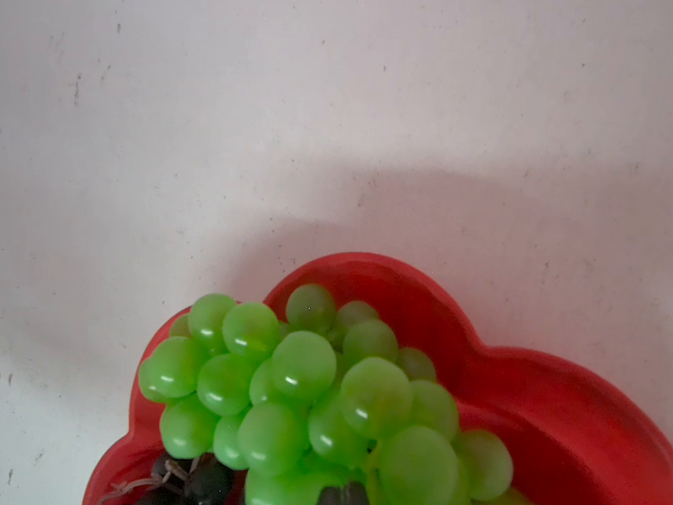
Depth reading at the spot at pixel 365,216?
20.4 cm
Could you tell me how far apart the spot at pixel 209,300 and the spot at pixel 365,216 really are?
8.6 cm
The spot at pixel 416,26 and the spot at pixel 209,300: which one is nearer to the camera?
The spot at pixel 209,300
